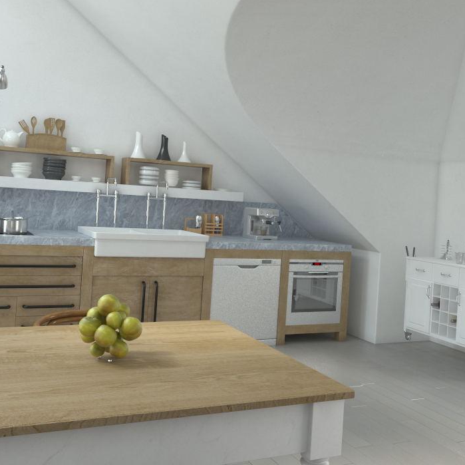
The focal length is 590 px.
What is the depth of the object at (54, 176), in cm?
546.4
